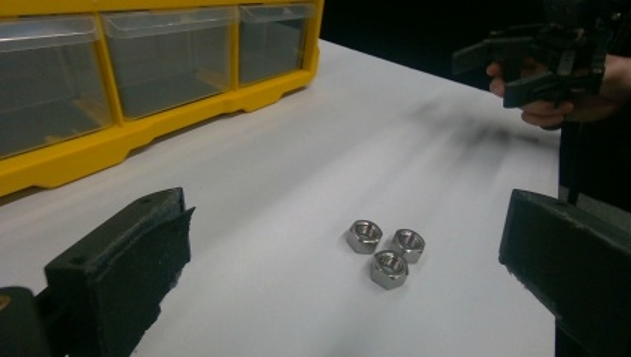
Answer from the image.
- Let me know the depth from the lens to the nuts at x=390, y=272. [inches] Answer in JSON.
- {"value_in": 7.7}
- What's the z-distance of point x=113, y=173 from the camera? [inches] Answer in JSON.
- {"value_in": 9.7}
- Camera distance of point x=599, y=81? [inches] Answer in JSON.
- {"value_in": 10.6}
